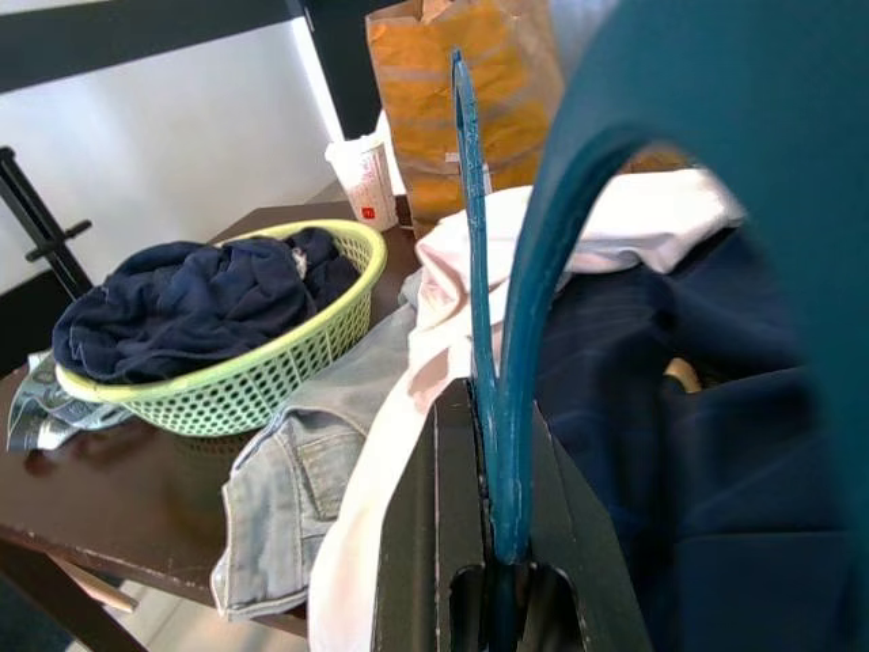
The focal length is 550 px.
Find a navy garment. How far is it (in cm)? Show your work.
Position in the image: (185, 306)
Edges: (52, 349), (338, 253)
Size in the image = sqrt((338 - 52)^2 + (349 - 253)^2) = 302 px
Real size: about 28.1 cm
Depth = focal length * real size / size in the image = 550 * 28.1 / 302 = 51.2 cm
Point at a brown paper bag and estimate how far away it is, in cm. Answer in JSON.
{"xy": [505, 41], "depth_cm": 51.4}
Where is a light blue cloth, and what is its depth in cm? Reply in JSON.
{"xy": [291, 472], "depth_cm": 33.1}
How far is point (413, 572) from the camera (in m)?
0.064
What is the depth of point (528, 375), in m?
0.063
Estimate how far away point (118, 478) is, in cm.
47.3
